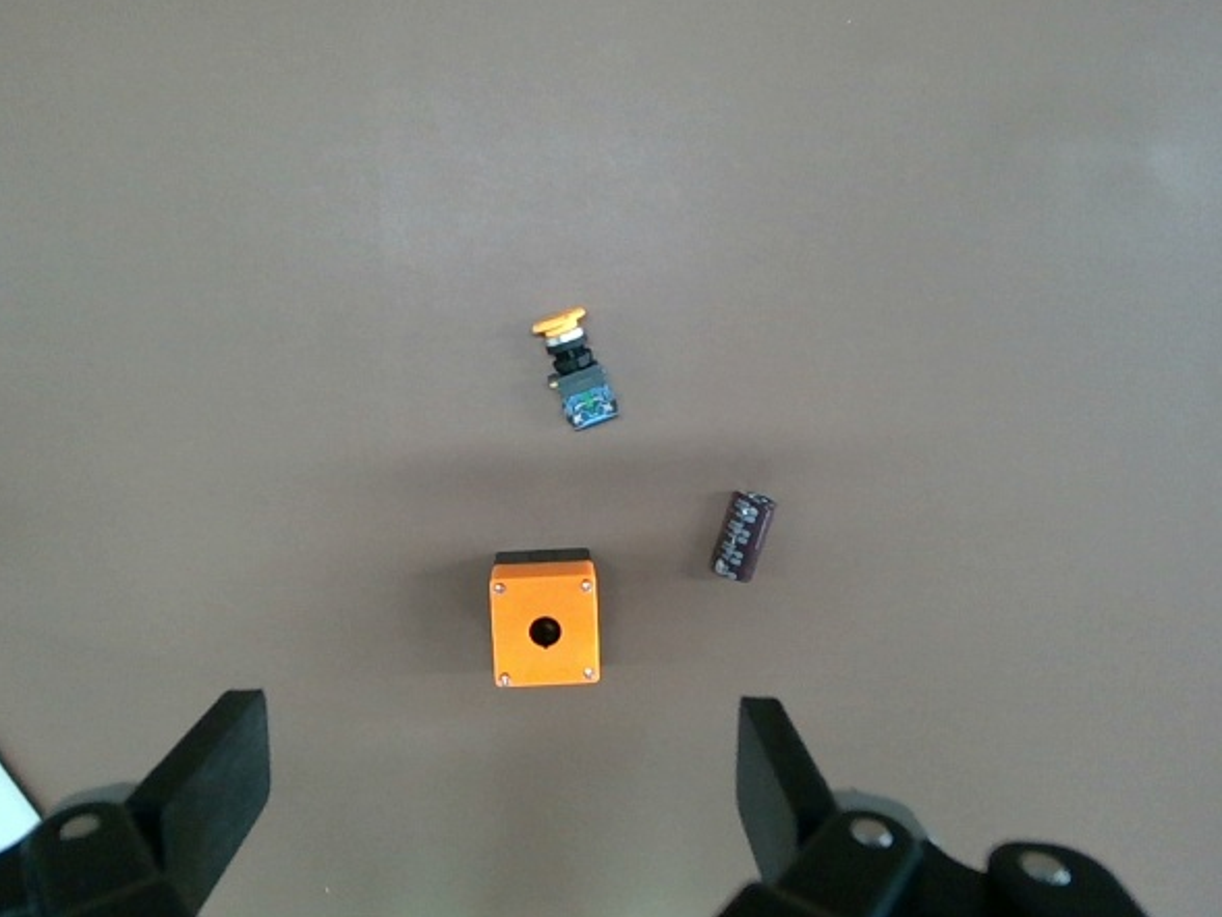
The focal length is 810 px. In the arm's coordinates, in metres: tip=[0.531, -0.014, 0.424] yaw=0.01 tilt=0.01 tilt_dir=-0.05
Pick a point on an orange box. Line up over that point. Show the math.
Orange box: pixel (542, 592)
Spot straight below the gripper: (534, 438)
Error right in the image ~ 0.004 m
Error up in the image ~ -0.097 m
Image right, in the arm's axes = (cos(yaw), sin(yaw)) = (cos(0.01), sin(0.01)) = (1.000, 0.010)
Image up, in the arm's axes = (-sin(yaw), cos(yaw)) = (-0.010, 1.000)
Move = error right * image right + error up * image up = 0.004 * (1.000, 0.010) + (-0.097) * (-0.010, 1.000) = (0.005, -0.097) m
Goal = tip + move = (0.531, -0.014) + (0.005, -0.097) = (0.536, -0.111) m
Distance to move = sqrt(0.005**2 + (-0.097)**2) = 0.097 m
Lined up to begin with (within 0.02 m)? 0.097 >= 0.02, so no
